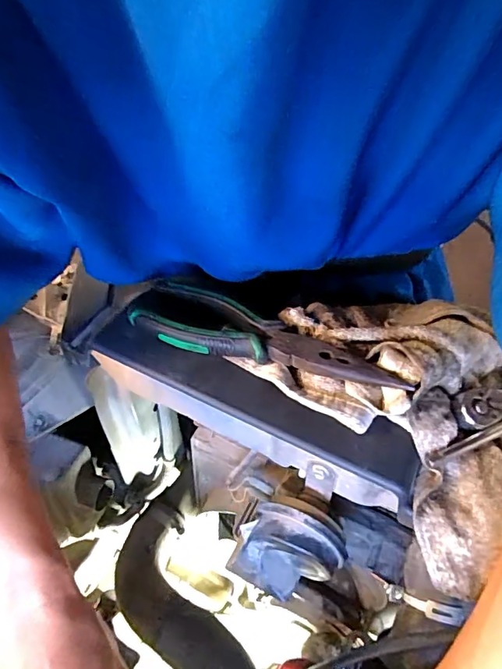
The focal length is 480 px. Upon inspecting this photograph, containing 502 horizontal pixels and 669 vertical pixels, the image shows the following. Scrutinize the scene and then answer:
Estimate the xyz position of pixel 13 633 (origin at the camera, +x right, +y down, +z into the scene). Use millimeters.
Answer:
(-137, 172, 273)

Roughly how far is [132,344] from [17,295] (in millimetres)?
81

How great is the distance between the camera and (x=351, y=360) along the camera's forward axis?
0.978ft

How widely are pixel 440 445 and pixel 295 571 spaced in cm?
18.1

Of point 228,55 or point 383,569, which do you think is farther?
point 383,569

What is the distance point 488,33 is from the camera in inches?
6.68

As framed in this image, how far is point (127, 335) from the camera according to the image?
343 millimetres

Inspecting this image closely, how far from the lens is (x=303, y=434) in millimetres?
297

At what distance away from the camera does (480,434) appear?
298 millimetres

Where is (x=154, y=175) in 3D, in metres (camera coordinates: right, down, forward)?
(-0.054, -0.089, 0.266)

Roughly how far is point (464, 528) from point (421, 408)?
0.070m

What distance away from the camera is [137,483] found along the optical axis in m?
0.609

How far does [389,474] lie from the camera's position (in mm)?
280

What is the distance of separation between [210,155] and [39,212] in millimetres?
118

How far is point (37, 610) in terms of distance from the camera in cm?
27.3

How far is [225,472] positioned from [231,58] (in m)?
0.389

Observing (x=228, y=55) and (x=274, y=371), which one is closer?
(x=228, y=55)

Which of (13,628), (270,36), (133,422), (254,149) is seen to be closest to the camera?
(270,36)

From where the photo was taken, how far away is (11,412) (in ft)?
0.972

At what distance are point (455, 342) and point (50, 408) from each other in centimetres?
36.7

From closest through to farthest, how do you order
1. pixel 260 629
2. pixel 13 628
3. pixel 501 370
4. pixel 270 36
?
pixel 270 36 → pixel 13 628 → pixel 501 370 → pixel 260 629

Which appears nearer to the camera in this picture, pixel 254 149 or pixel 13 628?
pixel 254 149

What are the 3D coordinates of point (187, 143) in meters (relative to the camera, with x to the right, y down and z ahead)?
(-0.031, -0.092, 0.229)
